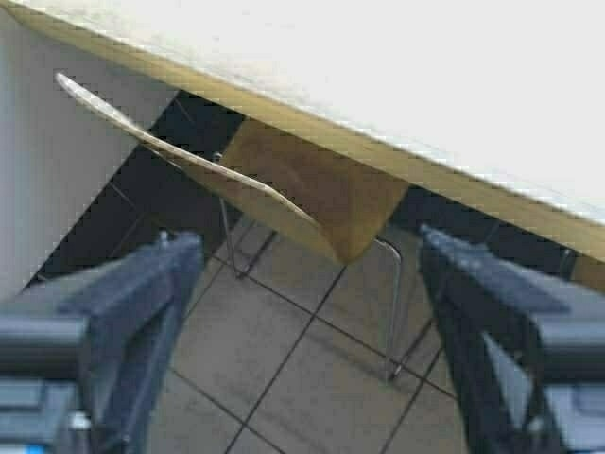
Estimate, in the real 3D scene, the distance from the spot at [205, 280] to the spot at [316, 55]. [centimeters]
Approximately 81.6 centimeters
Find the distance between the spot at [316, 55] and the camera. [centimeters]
Approximately 78.7 centimeters
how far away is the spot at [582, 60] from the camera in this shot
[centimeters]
Approximately 68.0 centimeters
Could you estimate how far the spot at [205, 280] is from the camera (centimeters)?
Approximately 145.9 centimeters
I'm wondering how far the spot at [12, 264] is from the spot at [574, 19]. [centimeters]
Approximately 125.5 centimeters
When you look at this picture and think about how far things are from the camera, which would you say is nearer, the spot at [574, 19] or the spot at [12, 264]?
The spot at [574, 19]
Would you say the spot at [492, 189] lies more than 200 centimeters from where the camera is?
No
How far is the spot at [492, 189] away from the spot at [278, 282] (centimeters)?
Approximately 85.1 centimeters
